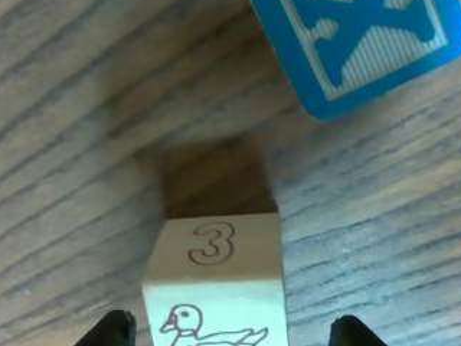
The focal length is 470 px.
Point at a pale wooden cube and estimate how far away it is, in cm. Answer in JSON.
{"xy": [213, 293], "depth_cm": 9.8}
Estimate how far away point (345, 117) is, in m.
0.114
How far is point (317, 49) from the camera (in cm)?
7.9
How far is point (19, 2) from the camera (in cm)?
10.7
